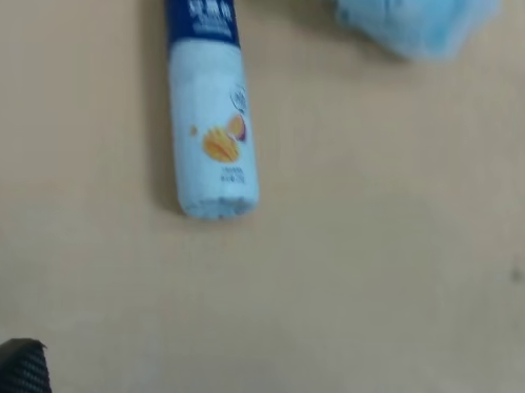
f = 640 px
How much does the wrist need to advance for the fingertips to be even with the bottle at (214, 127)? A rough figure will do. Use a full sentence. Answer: Measured along the approach axis, the fingertips are short of the bottle at (214, 127) by 27 cm.
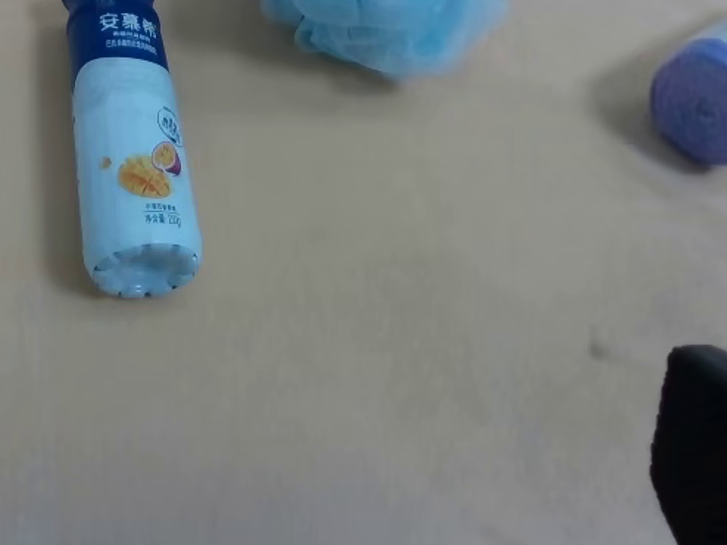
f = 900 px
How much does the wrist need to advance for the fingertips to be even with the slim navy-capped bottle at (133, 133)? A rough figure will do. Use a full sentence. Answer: Measured along the approach axis, the fingertips are short of the slim navy-capped bottle at (133, 133) by 27 cm.
